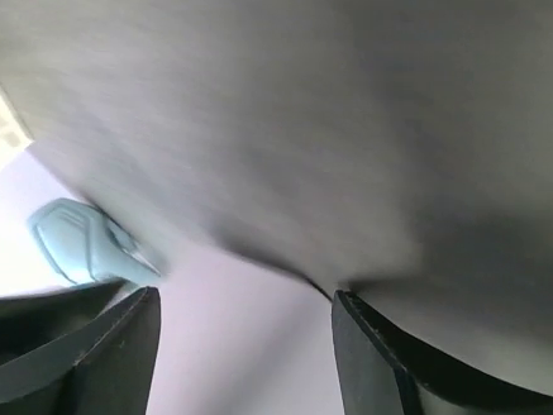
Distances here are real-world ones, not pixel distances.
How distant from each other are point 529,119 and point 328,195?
0.053m

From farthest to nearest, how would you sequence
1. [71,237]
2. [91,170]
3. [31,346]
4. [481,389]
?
1. [71,237]
2. [91,170]
3. [31,346]
4. [481,389]

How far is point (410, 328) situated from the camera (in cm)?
13.2

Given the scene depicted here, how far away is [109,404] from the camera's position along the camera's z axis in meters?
0.095

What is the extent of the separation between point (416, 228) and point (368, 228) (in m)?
0.015

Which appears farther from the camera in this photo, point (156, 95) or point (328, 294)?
point (328, 294)

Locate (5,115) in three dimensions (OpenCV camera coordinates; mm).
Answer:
(-223, -75, 399)

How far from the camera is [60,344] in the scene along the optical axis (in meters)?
0.092

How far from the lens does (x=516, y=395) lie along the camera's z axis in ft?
0.221

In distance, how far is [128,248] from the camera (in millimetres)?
562

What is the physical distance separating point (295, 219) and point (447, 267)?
0.046m

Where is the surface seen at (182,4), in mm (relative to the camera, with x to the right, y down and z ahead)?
(-16, -35, 86)

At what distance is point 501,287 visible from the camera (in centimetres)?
8.3

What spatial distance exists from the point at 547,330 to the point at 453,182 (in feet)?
0.111

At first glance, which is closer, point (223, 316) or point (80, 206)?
point (223, 316)

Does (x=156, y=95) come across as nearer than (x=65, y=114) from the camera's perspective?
Yes

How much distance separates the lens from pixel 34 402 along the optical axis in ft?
0.204

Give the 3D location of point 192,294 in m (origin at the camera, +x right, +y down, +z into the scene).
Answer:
(-0.034, 0.035, 0.199)

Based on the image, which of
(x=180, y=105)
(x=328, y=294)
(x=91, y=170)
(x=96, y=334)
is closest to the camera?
(x=96, y=334)

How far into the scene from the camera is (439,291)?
101mm

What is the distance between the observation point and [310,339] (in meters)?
0.159

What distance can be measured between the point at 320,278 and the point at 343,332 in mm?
25

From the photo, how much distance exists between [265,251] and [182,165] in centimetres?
4.2
